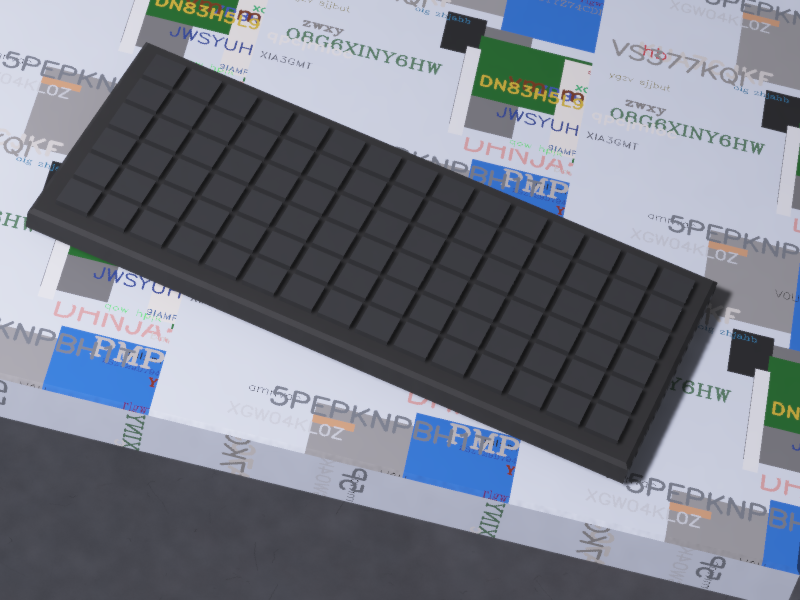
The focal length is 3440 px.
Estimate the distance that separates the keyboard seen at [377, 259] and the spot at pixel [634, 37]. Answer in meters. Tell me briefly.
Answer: Looks like 0.23 metres.
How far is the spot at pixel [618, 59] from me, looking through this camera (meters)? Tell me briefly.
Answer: 1.74 metres or so.
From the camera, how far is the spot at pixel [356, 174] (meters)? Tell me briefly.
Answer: Roughly 1.63 metres.
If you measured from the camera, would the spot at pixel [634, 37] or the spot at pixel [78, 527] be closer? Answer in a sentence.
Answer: The spot at pixel [634, 37] is in front.
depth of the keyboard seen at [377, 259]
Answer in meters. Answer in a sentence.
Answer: It's roughly 1.60 metres from the lens.
